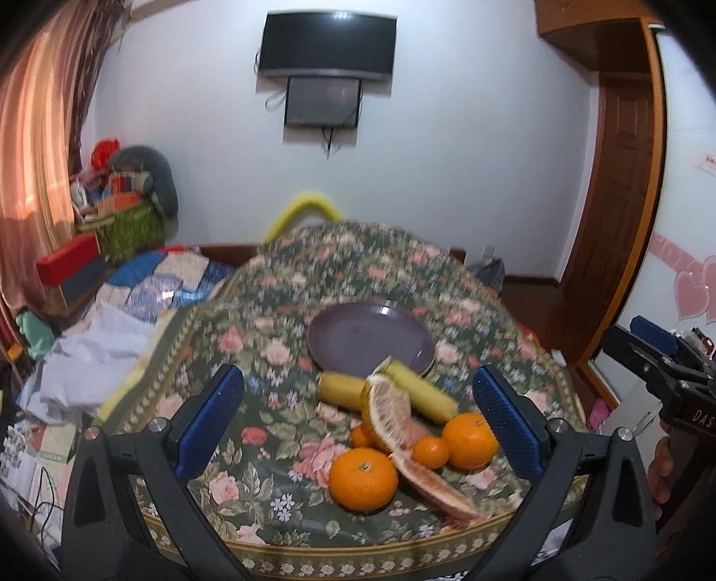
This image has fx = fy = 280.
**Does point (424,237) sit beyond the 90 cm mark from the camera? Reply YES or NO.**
YES

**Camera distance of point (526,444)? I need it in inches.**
about 2.5 in

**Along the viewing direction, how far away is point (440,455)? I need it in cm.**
about 22.3 cm

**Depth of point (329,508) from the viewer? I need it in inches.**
about 7.5 in

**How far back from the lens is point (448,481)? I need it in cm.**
about 22.3 cm

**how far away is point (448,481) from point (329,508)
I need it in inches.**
about 4.9 in

